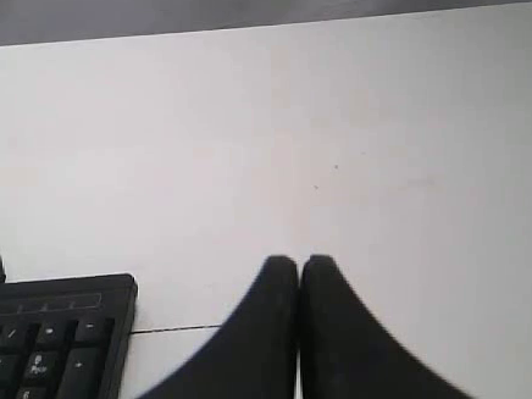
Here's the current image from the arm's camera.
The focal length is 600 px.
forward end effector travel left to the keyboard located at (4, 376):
0.133 metres.
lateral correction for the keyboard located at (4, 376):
Left.
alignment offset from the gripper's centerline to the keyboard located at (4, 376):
Left by 0.134 metres, down by 0.121 metres.
